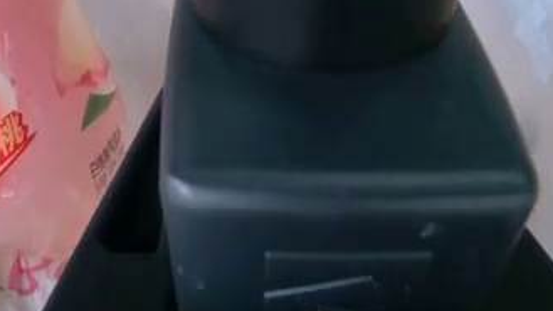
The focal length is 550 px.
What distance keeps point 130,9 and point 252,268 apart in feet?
0.598

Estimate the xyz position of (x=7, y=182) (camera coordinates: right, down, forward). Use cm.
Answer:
(-6.4, 0.6, 12.8)

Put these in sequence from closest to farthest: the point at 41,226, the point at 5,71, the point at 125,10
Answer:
the point at 5,71
the point at 41,226
the point at 125,10

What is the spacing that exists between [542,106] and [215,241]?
0.119m

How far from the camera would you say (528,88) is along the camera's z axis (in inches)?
5.85

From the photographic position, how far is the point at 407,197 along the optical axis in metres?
0.053

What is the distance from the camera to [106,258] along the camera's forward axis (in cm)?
7.8

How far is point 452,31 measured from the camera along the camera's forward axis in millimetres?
69

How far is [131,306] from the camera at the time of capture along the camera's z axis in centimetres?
7.3

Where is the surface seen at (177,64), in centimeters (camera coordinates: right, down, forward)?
(-1.2, -1.1, 6.3)

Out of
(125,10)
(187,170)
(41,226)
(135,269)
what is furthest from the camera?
(125,10)

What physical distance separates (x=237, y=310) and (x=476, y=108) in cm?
3.4

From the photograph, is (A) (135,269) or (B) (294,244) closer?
(B) (294,244)

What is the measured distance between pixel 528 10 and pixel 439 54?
8.7 centimetres

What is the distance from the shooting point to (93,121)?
0.140 m

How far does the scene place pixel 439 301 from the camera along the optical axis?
6.4cm

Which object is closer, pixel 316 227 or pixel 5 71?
pixel 316 227

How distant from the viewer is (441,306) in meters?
0.065

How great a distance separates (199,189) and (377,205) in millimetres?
17

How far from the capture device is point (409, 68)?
0.064 metres

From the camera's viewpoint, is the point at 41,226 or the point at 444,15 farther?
the point at 41,226

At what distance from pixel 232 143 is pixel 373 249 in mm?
18

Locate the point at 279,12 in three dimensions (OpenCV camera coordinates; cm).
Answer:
(0.0, -1.5, 5.8)
